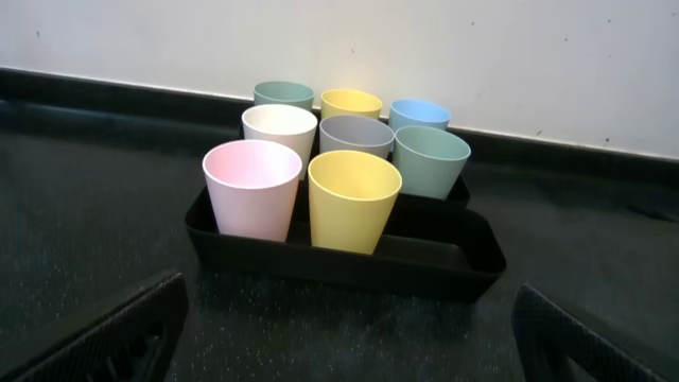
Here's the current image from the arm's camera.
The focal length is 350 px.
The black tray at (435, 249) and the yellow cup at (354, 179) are 11 cm apart.
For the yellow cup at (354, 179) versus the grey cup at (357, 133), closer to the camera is the yellow cup.
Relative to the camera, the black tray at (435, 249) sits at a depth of 35 cm.
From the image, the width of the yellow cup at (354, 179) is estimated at 6 cm.
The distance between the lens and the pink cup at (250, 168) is 31 cm.
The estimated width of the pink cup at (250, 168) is 7 cm.
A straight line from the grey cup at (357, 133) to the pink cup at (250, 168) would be 14 cm long.
